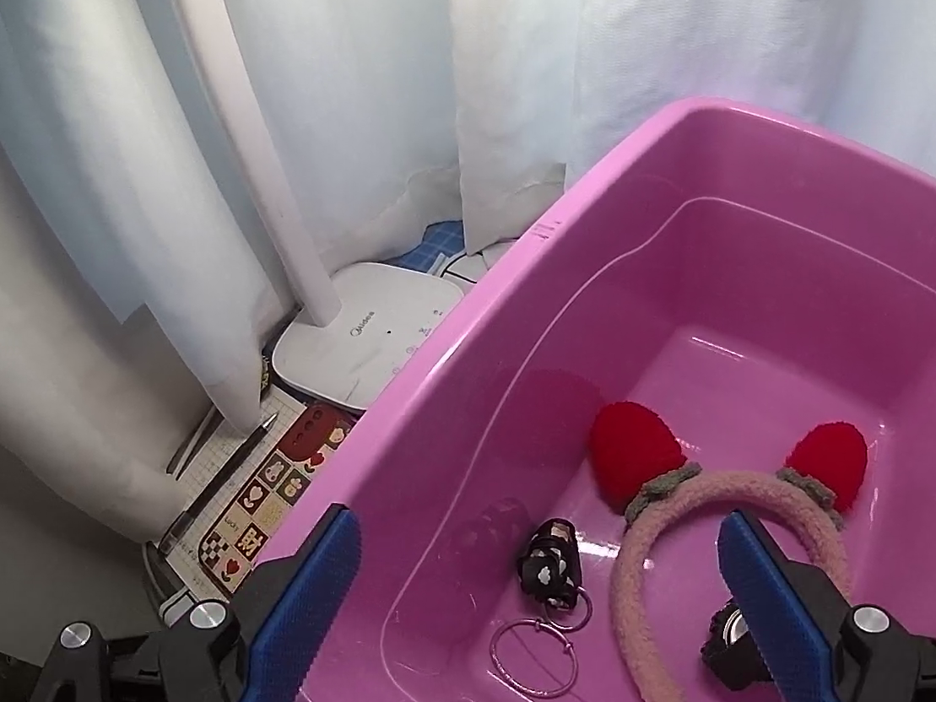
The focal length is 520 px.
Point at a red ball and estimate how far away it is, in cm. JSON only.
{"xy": [631, 445], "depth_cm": 30.8}
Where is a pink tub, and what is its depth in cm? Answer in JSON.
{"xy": [753, 278], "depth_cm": 33.2}
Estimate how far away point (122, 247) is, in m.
0.211
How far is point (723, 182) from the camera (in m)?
0.294
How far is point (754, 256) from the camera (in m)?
0.320
